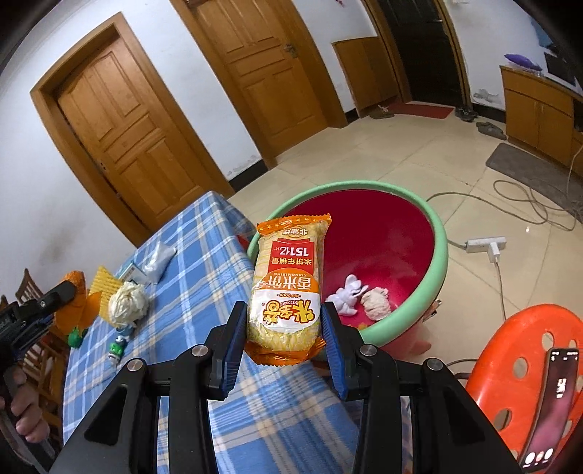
I want to know how far the spot at (206, 148) is from the camera. 155.6 cm
Estimate depth: the snack pack at pixel (288, 288). 11.6 cm
Who's closer to the camera, the white paper ball at pixel (128, 303) or the basin at pixel (442, 255)? The basin
Say how far the snack pack at pixel (288, 288) is from the white paper ball at pixel (128, 303). 25.4 cm
Give me the depth of the spot at (139, 185). 164.3 cm
How much farther off is the spot at (397, 247) than the spot at (202, 307)? 8.8 cm
Can you tell me whether the spot at (253, 311) or the tablecloth at pixel (203, 262) is closer to the camera? The spot at (253, 311)
